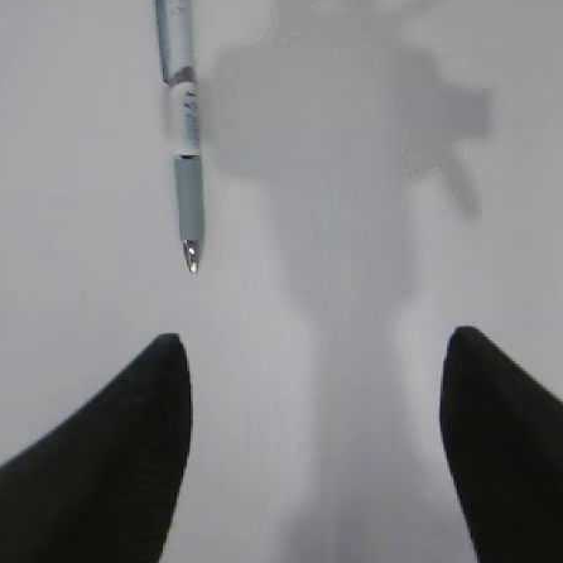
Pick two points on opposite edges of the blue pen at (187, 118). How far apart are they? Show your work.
Real span ≈ 1.5 cm
Endpoints: (168, 120), (199, 118)
Span in the image = √((199 - 168)² + (120 - 118)²) = 31 px
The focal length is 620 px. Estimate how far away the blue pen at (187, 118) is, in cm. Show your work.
Distance = focal length × real span / span in the image = 620 × 1.5 / 31 = 30.0 cm
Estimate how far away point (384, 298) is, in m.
0.289
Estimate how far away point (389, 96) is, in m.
0.281
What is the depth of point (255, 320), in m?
0.294
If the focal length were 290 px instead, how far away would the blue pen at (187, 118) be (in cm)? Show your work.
Distance = focal length × real span / span in the image = 290 × 1.5 / 31 = 14.0 cm
